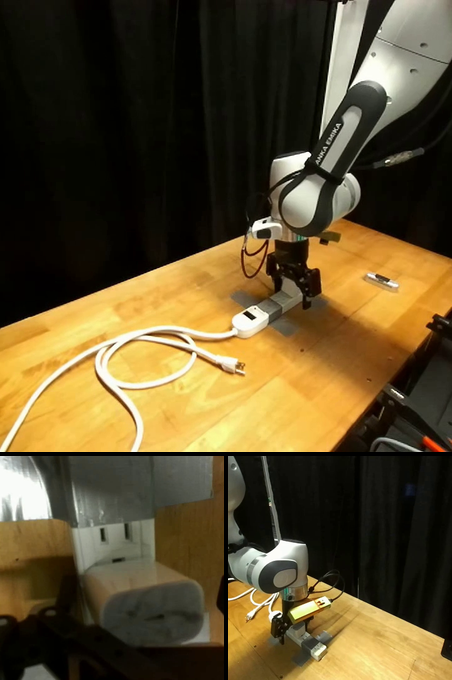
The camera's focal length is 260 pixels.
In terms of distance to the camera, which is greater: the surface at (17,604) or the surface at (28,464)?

The surface at (17,604)

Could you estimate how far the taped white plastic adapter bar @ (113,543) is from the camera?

13.6cm

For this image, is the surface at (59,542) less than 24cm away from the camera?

Yes

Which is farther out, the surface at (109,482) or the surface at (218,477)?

The surface at (218,477)

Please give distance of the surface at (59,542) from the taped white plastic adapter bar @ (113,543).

3.8cm

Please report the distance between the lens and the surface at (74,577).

15.0cm

